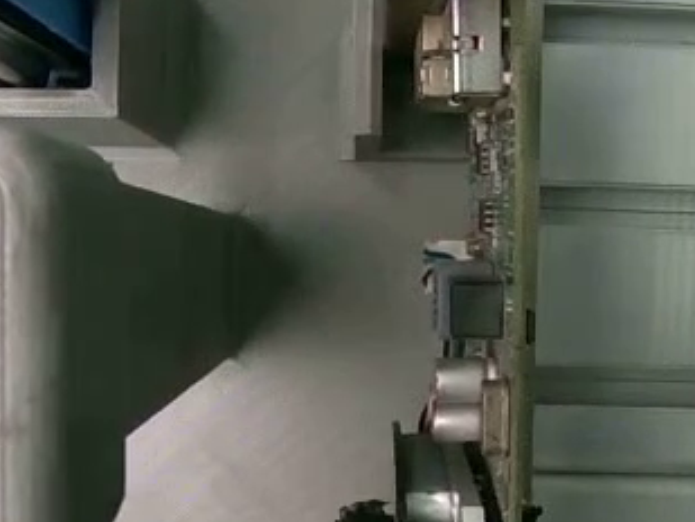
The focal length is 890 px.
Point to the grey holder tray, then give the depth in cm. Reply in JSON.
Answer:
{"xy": [280, 469], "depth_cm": 19.2}

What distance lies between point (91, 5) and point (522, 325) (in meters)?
0.091

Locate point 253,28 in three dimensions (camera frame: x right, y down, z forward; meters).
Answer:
(-0.020, -0.049, 0.189)

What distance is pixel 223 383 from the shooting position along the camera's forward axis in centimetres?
19.1

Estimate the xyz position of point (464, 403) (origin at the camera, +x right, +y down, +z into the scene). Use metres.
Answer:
(0.017, 0.021, 0.130)

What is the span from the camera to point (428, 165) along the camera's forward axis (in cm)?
18.9

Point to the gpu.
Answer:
(498, 181)

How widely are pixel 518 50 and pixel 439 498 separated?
2.35 inches

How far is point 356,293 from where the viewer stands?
0.190m

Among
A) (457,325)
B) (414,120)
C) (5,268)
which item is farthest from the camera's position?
(414,120)

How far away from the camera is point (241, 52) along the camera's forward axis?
18.9 cm

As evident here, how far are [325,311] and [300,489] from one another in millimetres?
39

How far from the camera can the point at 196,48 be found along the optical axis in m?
0.190

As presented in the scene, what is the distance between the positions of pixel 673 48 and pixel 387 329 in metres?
0.087

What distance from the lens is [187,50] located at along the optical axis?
18.9 centimetres

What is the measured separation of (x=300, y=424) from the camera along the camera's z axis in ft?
0.628

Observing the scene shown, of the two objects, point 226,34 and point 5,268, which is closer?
point 5,268

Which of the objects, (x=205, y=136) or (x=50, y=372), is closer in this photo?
(x=50, y=372)

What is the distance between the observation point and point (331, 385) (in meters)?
0.191
